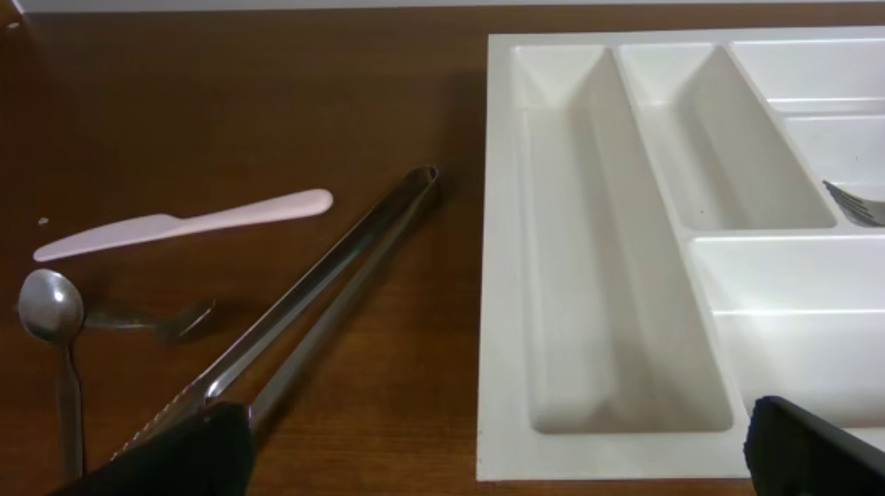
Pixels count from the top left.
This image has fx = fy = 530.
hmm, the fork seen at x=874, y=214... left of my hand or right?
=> right
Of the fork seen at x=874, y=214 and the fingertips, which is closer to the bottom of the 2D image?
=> the fingertips
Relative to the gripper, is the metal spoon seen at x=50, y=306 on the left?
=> yes
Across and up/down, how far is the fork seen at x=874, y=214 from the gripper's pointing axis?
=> right: 0.231 m and down: 0.055 m
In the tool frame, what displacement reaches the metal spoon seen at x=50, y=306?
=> left: 0.232 m, down: 0.075 m and forward: 0.154 m
